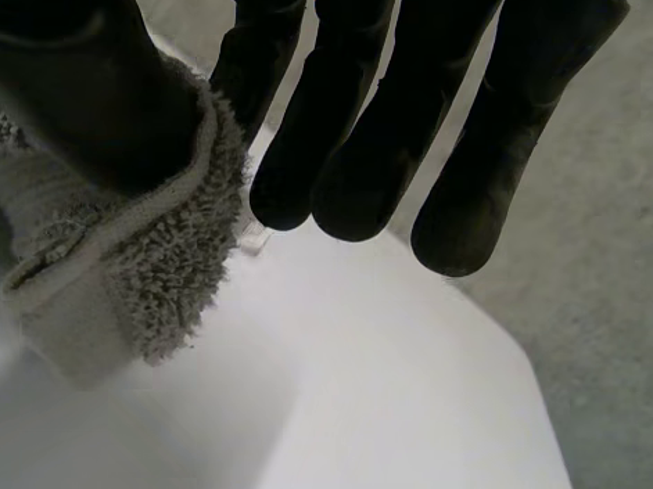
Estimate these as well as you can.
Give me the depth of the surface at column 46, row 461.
159 mm.

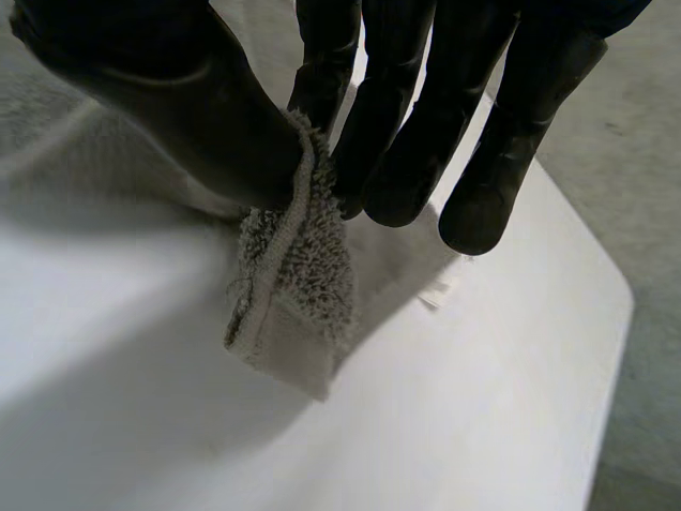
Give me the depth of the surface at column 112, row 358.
206 mm.

